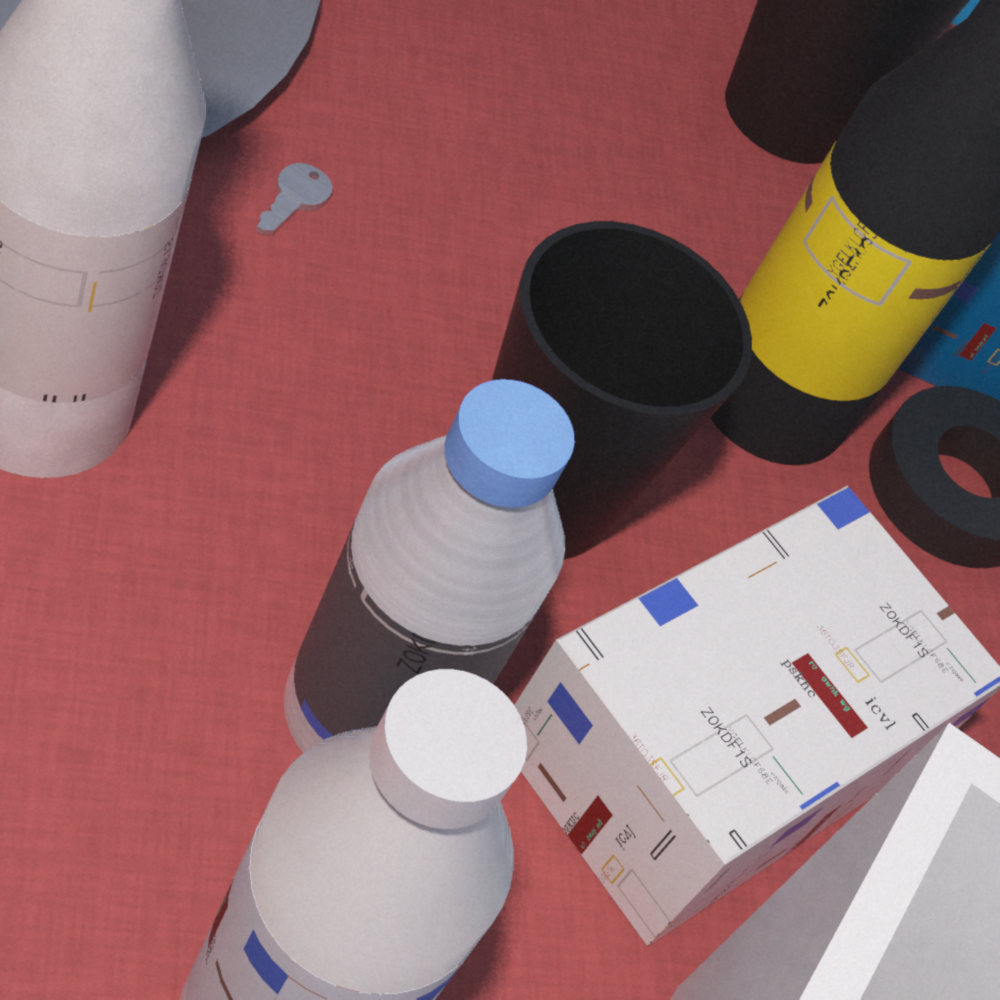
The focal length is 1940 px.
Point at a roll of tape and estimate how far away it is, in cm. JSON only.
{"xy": [927, 484], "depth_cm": 69.1}
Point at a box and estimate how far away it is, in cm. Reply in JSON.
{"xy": [744, 708], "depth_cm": 55.9}
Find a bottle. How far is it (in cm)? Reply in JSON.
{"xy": [438, 562], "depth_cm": 49.2}
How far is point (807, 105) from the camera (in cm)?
76.9
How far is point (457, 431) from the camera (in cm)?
47.5
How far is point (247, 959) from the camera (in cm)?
45.0
